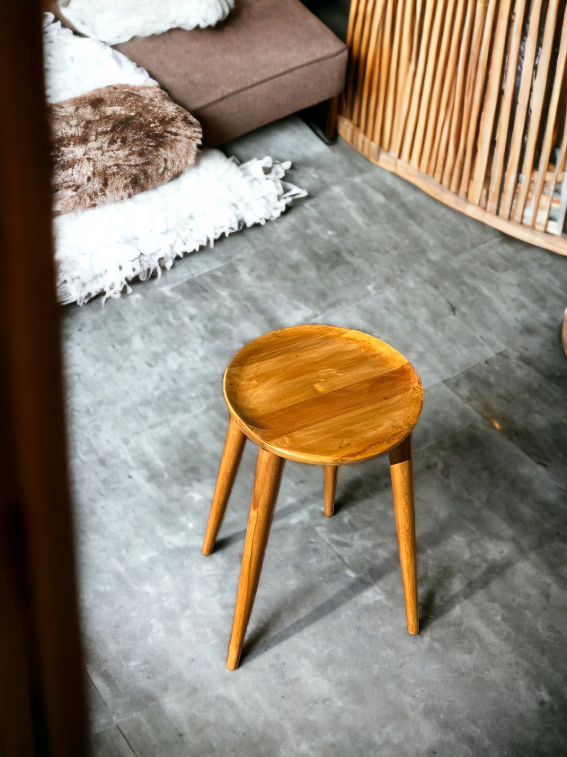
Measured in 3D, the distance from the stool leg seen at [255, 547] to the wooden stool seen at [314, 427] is 0.23 m.
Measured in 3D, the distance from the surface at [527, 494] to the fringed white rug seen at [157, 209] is 1.15 m.
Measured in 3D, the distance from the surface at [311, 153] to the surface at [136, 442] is 1.20 m.
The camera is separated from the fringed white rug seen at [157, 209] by 2.91 m.
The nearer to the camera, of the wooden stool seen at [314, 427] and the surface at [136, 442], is the wooden stool seen at [314, 427].
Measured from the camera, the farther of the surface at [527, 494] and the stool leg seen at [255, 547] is the surface at [527, 494].
